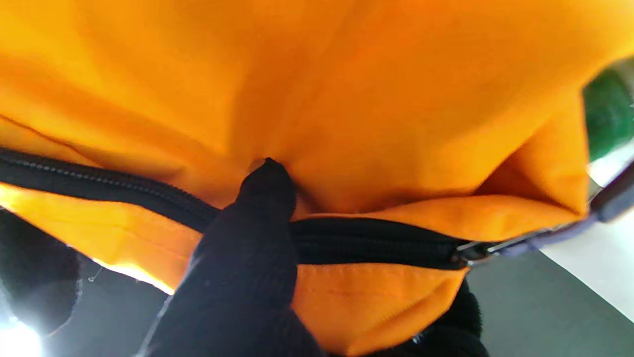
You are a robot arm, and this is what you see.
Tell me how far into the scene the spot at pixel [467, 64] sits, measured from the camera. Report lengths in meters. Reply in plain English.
The camera sees the spot at pixel [467, 64] at a depth of 0.08m.
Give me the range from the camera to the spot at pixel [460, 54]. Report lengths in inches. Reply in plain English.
The spot at pixel [460, 54] has a depth from the camera of 3in.
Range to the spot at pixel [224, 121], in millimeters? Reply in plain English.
The distance between the lens and the spot at pixel [224, 121] is 108mm.
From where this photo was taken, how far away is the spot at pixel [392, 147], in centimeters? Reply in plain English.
The spot at pixel [392, 147] is at a depth of 10cm.
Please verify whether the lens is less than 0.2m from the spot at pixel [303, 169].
yes
